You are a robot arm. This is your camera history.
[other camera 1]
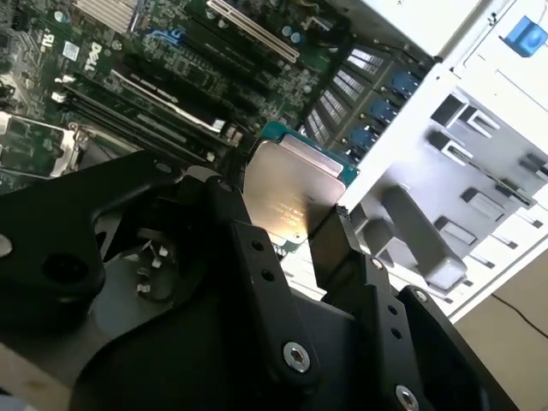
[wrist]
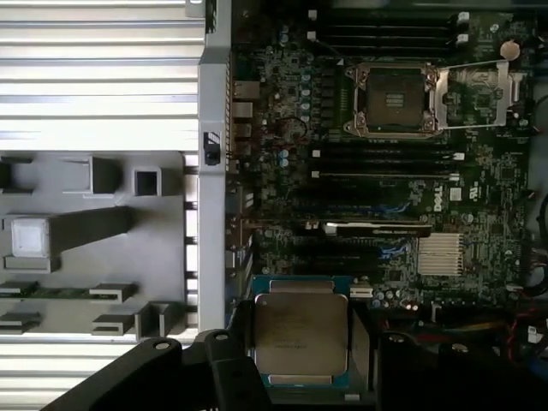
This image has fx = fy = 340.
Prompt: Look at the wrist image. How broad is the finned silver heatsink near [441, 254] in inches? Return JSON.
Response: {"value_in": 1.8}

